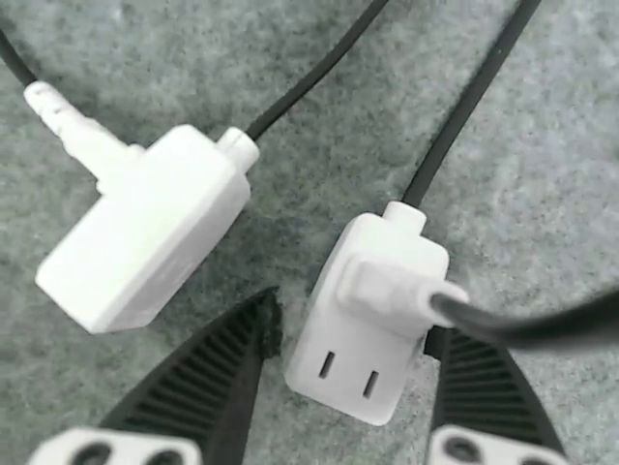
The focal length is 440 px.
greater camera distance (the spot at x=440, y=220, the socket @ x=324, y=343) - the spot at x=440, y=220
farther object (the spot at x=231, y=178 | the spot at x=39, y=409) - the spot at x=39, y=409
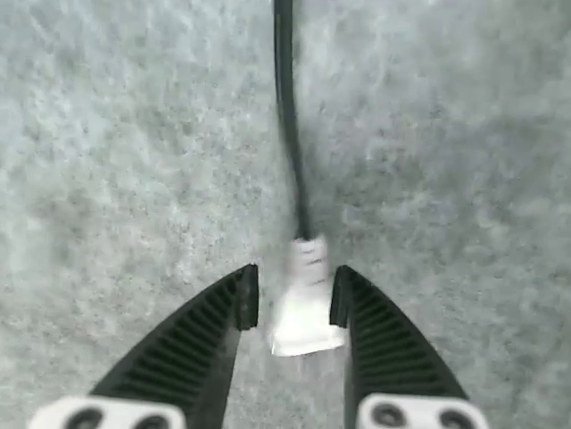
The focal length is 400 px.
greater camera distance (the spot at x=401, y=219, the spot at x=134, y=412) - the spot at x=401, y=219
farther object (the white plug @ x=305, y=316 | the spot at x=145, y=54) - the white plug @ x=305, y=316
